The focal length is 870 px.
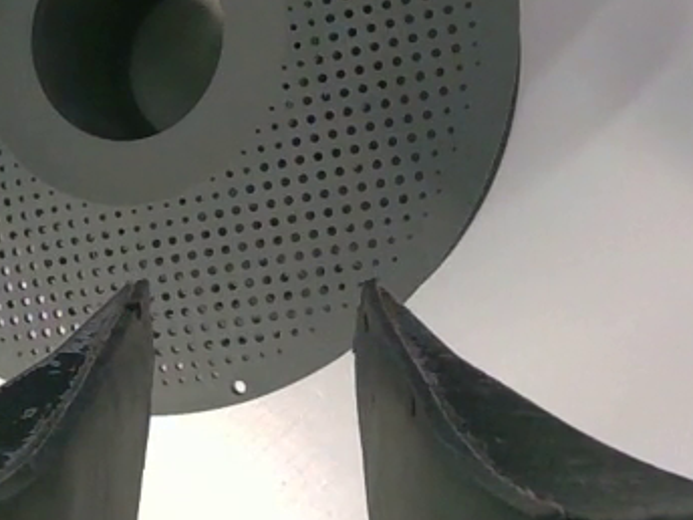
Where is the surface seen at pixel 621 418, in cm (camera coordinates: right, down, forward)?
(8.0, 4.6, 26.8)

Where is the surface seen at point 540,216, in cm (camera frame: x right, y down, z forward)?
(5.7, -1.3, 26.6)

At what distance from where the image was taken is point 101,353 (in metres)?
0.106

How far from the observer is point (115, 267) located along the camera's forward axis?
22.2 cm

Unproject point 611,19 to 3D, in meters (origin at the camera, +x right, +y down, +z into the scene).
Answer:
(0.076, -0.070, 0.257)

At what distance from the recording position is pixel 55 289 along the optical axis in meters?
0.225

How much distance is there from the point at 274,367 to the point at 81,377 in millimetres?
119

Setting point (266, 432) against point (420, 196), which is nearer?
point (420, 196)

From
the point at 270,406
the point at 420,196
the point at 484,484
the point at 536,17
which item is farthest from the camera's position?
the point at 270,406

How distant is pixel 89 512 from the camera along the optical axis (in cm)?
8.8

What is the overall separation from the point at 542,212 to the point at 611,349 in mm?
45

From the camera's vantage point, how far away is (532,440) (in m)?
0.087

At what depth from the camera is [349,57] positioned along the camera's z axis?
20.5cm

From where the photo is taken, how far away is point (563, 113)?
0.262 meters

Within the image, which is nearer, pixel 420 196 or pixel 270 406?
pixel 420 196

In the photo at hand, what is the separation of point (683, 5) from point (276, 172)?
0.131m

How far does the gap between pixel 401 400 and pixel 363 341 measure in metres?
0.034

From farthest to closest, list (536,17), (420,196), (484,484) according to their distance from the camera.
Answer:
(536,17) → (420,196) → (484,484)

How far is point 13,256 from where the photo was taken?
227mm

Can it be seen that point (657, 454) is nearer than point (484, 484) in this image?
No

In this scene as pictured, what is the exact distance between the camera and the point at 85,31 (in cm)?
24.9

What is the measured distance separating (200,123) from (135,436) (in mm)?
111

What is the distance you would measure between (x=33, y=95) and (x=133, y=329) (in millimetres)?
127
